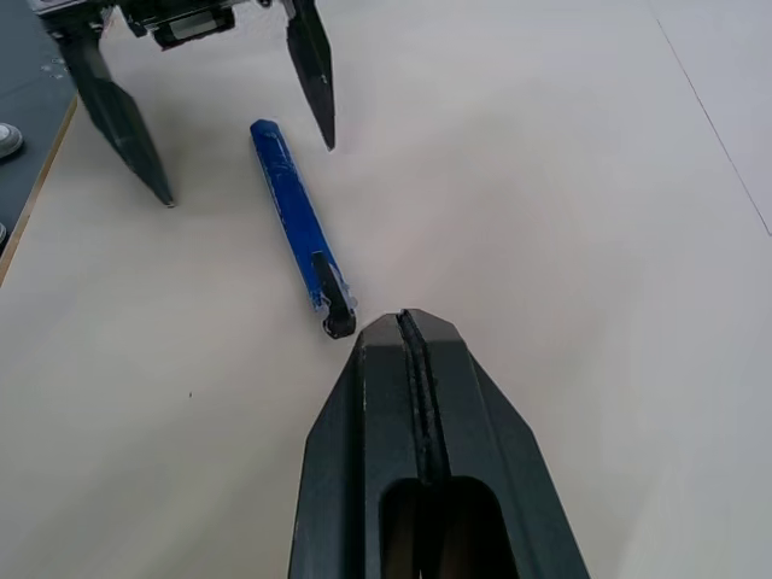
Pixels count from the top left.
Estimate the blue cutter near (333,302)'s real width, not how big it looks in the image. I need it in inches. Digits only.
0.5
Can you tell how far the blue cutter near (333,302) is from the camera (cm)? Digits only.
17.3
